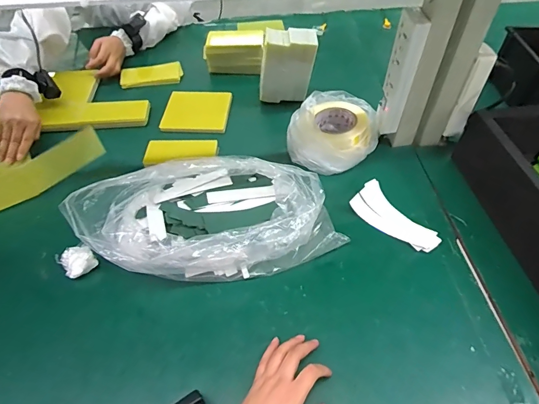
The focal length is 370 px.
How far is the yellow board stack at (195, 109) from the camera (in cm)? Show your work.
Endpoints: (164, 111), (229, 113)
Physical size ≈ 15.0 cm
Apparent size = √((229 − 164)² + (113 − 111)²) = 65 px
Distance = focal length × physical size ÷ apparent size = 370 × 15.0 ÷ 65 = 85.4 cm
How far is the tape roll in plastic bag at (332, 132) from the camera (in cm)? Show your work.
Endpoints: (286, 134), (378, 134)
Physical size ≈ 18.4 cm
Apparent size = 378 − 286 = 92 px
Distance = focal length × physical size ÷ apparent size = 370 × 18.4 ÷ 92 = 74.0 cm
